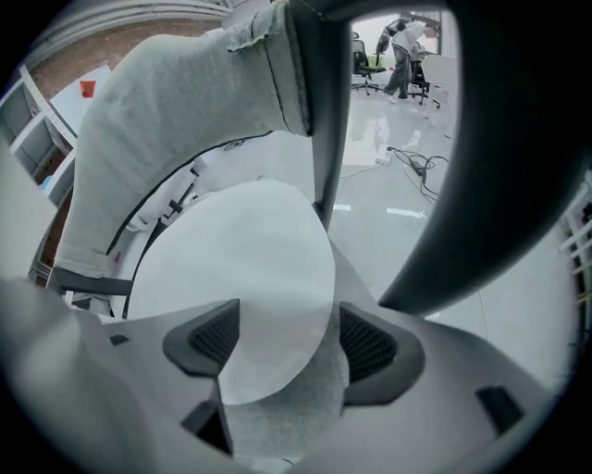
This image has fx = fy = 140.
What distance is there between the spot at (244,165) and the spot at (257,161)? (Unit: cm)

12.0 cm

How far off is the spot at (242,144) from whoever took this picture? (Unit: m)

1.310 m

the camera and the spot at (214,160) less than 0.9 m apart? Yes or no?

No

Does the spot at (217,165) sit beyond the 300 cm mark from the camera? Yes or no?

No

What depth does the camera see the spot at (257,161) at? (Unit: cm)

104.7 cm

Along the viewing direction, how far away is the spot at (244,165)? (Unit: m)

1.072 m

